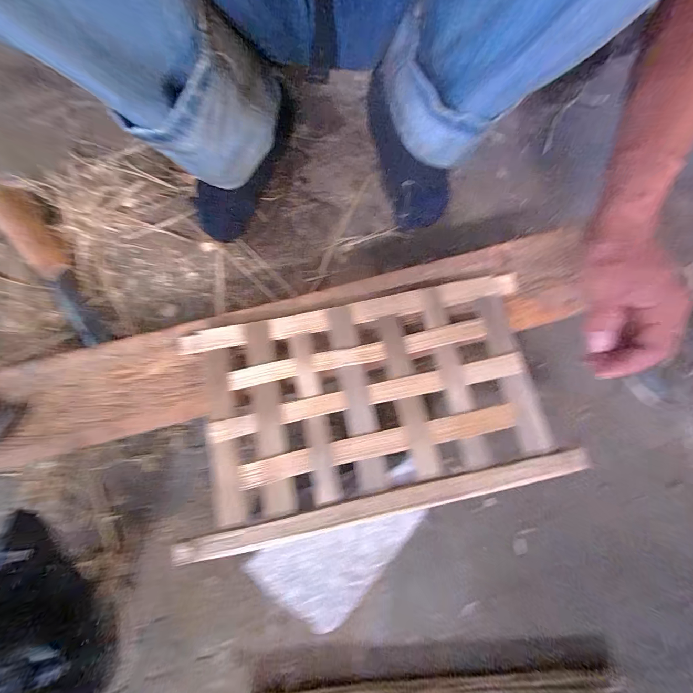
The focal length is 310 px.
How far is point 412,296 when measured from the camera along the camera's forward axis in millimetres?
371

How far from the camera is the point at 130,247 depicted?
16.76 inches

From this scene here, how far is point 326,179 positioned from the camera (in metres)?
0.46

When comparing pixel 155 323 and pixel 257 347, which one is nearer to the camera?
pixel 257 347

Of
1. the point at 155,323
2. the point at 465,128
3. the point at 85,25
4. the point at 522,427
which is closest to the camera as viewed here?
the point at 85,25

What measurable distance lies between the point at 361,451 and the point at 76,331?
40.2 centimetres

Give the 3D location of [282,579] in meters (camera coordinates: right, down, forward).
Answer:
(-0.065, 0.237, 0.312)

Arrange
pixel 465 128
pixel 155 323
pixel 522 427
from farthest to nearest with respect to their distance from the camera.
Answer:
pixel 155 323 > pixel 522 427 > pixel 465 128

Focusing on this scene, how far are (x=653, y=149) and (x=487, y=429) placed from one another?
27.4 centimetres

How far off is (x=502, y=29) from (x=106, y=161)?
1.677 feet

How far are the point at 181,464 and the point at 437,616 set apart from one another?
355 millimetres

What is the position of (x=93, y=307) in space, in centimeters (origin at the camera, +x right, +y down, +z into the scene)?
(-33.7, -5.2, 40.8)

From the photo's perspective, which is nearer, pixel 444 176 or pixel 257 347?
pixel 257 347

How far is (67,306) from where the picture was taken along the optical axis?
1.335ft

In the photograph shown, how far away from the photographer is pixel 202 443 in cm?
39.4

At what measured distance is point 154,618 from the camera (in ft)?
1.19

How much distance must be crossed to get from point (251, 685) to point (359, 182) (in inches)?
25.21

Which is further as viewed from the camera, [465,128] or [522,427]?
[522,427]

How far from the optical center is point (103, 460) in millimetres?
381

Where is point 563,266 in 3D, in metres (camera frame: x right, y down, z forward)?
(0.269, -0.099, 0.381)

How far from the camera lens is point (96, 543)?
365 millimetres

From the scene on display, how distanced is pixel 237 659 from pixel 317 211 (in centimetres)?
56.8

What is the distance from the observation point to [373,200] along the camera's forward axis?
44.2 centimetres
